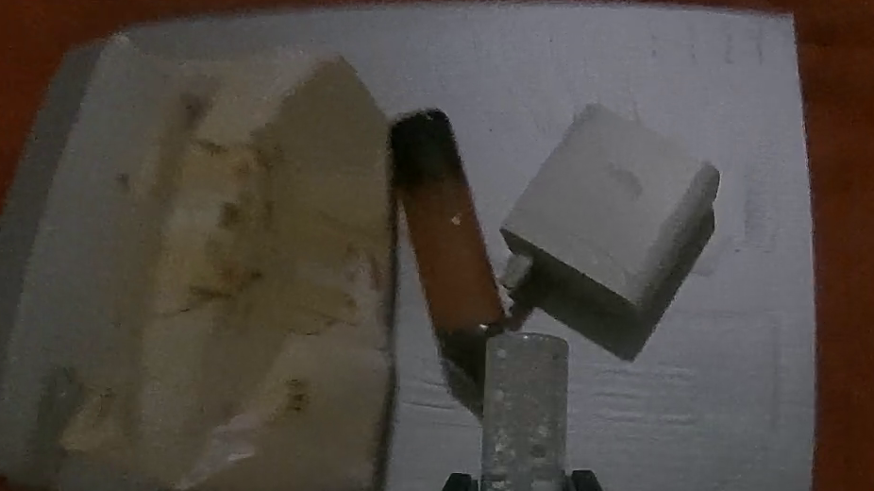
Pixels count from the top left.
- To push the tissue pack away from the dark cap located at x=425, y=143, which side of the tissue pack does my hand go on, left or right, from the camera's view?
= right
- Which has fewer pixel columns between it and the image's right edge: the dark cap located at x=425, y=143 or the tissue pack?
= the dark cap
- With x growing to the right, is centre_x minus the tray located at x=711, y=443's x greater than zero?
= no
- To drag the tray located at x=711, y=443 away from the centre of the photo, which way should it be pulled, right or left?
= right
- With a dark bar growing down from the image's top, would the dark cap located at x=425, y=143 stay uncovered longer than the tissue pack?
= no
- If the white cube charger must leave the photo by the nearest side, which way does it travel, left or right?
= right
